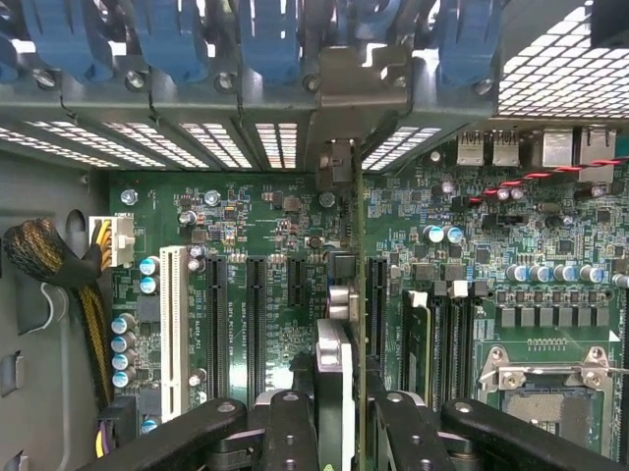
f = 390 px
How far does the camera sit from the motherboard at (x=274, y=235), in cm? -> I'd estimate 20.4 cm.
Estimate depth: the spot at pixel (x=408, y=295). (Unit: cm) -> The camera is 19.9 cm from the spot at pixel (x=408, y=295).
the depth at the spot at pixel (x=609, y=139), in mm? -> The spot at pixel (x=609, y=139) sits about 178 mm away.
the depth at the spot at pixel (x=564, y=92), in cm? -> It's 14.0 cm away.
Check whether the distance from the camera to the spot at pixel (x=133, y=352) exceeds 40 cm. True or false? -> false
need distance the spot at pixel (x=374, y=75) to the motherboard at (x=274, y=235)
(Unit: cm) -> About 12.3 cm, straight-line.
